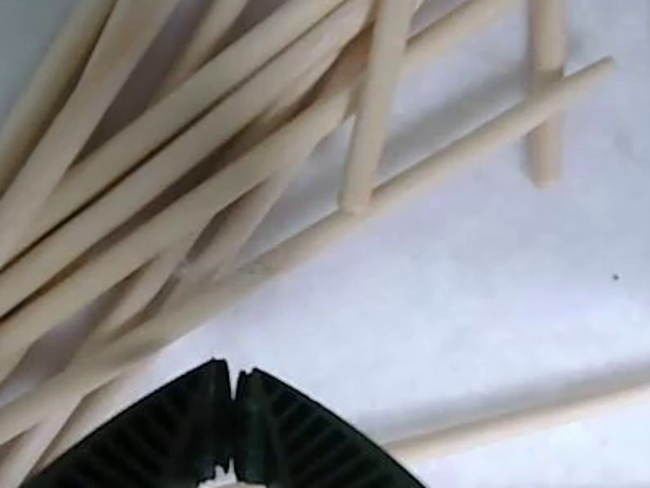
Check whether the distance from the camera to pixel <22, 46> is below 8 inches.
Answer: yes
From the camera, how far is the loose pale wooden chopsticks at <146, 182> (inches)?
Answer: about 5.1 inches
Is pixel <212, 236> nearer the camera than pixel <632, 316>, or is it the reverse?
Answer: pixel <212, 236>
